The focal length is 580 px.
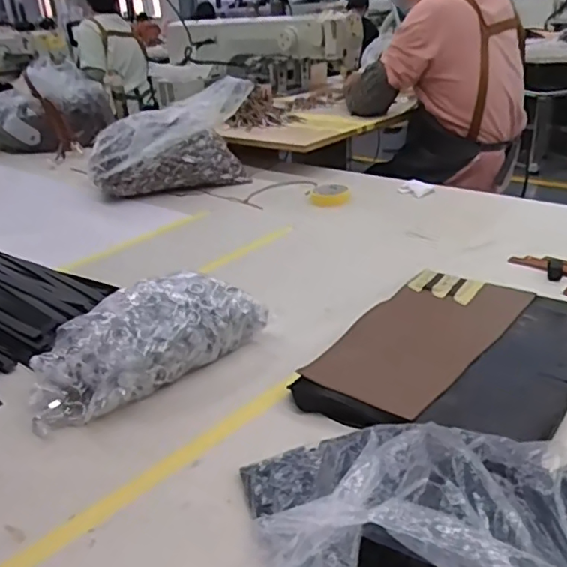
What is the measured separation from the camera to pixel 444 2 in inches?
58.98

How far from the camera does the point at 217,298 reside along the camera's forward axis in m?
0.738

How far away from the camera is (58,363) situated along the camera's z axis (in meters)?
0.677

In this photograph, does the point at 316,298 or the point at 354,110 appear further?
the point at 354,110

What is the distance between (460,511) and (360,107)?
150.9cm

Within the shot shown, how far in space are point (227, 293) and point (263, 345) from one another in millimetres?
82

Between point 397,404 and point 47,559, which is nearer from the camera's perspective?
point 47,559

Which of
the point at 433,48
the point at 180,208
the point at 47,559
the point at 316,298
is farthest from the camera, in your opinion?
the point at 433,48

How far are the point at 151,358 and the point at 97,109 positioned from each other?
4.840 feet

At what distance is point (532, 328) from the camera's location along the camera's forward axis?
73.3cm

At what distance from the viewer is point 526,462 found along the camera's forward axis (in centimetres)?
48.3

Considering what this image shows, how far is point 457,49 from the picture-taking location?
1.563 m

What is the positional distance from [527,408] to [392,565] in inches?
9.94

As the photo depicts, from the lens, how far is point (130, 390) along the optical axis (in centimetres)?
64.8

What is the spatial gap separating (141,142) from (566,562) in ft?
3.853

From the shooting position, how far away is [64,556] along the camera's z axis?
0.483 meters

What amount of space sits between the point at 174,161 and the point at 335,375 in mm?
843

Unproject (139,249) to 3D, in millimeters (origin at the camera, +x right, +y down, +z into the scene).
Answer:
(-271, -64, 1091)

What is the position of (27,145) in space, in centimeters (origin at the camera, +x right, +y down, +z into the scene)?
(-76.6, -41.2, 173.2)

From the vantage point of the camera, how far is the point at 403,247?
42.16 inches

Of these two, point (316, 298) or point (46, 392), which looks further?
point (316, 298)

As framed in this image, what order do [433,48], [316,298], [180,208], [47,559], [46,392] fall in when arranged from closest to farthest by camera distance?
1. [47,559]
2. [46,392]
3. [316,298]
4. [180,208]
5. [433,48]

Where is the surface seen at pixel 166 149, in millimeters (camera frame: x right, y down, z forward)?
(-273, -311, 1345)
